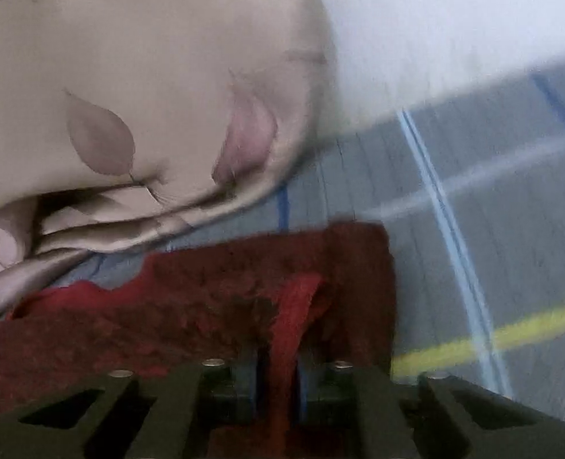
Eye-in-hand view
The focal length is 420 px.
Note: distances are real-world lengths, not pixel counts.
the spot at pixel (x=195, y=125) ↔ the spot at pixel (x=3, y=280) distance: 29.9 centimetres
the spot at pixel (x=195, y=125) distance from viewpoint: 35.0 centimetres
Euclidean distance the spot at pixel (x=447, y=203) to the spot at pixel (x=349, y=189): 7.1 centimetres
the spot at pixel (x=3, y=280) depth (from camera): 41.7 centimetres
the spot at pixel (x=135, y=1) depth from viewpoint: 28.5 centimetres
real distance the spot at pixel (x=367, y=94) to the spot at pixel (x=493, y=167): 13.1 centimetres
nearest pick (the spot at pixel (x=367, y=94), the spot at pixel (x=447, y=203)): the spot at pixel (x=447, y=203)
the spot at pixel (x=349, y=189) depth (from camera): 27.3 centimetres
